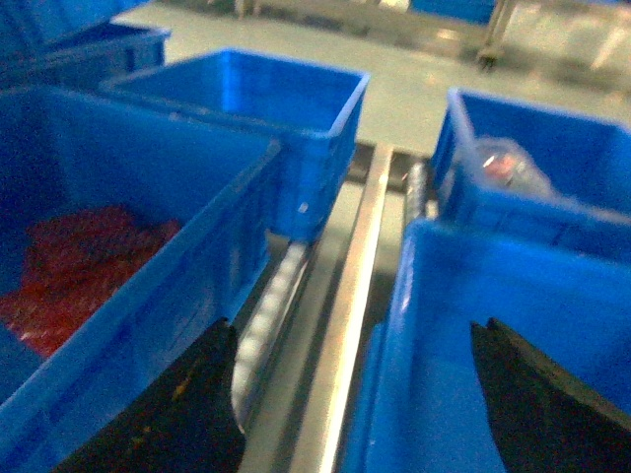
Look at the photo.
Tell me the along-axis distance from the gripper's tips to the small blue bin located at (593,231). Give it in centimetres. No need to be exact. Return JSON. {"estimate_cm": 29}
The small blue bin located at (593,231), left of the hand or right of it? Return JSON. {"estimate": "right"}
